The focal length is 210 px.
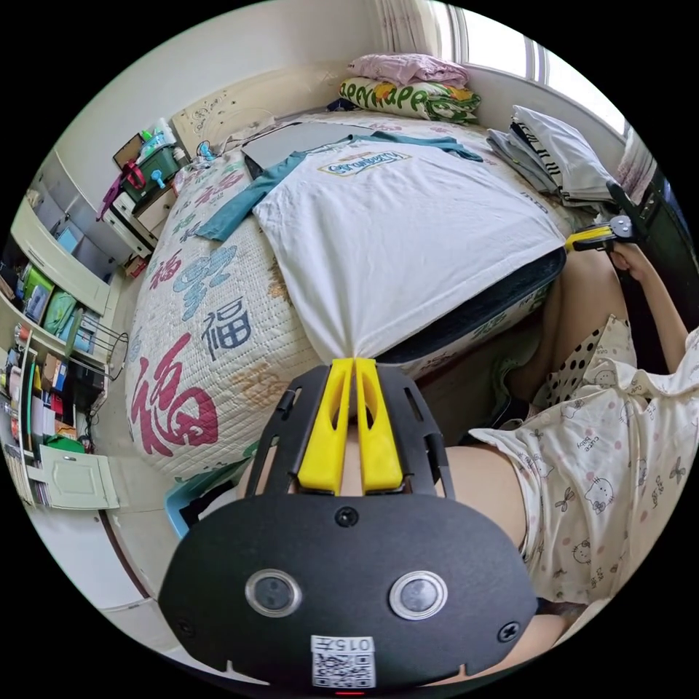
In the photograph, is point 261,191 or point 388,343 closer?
point 388,343

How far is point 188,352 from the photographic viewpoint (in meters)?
0.263

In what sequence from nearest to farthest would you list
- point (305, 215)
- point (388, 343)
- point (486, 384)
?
point (388, 343), point (305, 215), point (486, 384)

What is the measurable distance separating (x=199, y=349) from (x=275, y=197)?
37.7 cm

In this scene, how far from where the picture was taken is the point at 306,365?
26.4 centimetres

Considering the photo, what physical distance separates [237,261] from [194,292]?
4.21 inches

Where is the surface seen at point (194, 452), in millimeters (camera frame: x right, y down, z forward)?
(-266, 159, 258)

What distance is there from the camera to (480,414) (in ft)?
2.264

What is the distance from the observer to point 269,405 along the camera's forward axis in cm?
28.5

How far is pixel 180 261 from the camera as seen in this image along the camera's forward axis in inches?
14.74

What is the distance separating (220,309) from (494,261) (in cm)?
44.2

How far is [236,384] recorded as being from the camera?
249 mm

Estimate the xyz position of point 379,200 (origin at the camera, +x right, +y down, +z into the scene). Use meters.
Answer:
(0.048, -0.287, 0.310)

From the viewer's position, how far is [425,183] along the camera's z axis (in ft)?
1.040

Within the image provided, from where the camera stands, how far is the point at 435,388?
741mm

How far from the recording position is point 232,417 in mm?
264

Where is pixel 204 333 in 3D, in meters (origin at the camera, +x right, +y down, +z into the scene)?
(-0.232, -0.036, 0.269)

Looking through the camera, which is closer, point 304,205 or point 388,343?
point 388,343

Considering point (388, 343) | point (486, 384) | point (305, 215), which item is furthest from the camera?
point (486, 384)

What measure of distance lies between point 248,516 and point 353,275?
0.269 meters

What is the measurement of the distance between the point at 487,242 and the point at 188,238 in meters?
0.729

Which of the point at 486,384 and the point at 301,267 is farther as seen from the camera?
the point at 486,384

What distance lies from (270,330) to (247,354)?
0.044 m
